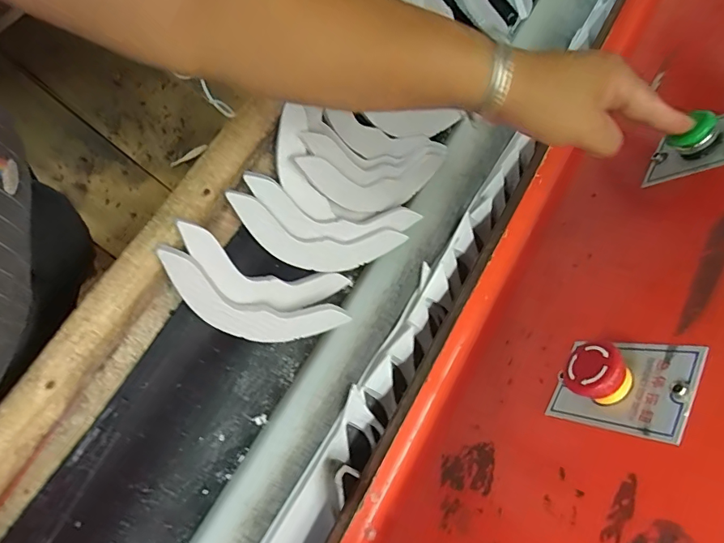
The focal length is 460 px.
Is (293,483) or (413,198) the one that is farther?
(413,198)

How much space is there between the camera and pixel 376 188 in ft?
1.665

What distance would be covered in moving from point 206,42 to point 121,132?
1095 millimetres

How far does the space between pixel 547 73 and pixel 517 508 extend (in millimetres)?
280

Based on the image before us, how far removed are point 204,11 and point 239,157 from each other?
0.159 meters

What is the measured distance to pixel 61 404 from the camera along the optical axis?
371 millimetres

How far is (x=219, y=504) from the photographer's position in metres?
0.433

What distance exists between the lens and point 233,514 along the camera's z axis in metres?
0.426

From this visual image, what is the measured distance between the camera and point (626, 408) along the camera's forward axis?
0.906ft

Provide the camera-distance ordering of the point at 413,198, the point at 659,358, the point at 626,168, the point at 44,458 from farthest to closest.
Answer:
the point at 413,198 > the point at 626,168 > the point at 44,458 > the point at 659,358

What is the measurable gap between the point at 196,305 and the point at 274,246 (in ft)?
0.321

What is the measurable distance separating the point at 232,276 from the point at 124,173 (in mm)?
982

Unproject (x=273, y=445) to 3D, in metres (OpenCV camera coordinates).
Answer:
(-0.087, 0.171, 0.448)

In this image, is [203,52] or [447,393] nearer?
[203,52]

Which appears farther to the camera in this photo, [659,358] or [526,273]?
[526,273]

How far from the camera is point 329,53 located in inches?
12.01

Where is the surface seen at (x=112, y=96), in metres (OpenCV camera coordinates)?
(-0.650, -0.456, 1.186)

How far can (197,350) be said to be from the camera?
1.443 ft

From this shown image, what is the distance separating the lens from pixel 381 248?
1.647 feet

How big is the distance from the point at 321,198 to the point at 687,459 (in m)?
0.371

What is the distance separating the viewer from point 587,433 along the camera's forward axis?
0.287m

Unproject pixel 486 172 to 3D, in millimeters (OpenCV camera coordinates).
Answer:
(158, -126, 578)

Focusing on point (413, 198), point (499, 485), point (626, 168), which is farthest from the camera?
point (413, 198)
